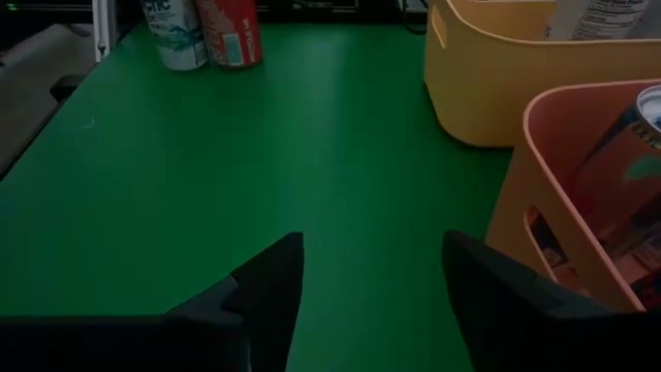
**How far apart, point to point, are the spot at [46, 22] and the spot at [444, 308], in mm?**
694 millimetres

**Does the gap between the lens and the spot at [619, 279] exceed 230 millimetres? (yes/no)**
no

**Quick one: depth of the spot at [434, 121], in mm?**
357 millimetres

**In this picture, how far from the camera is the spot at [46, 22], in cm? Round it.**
52 centimetres

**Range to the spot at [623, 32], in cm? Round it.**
26 centimetres

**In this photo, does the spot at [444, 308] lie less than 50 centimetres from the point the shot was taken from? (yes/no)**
yes

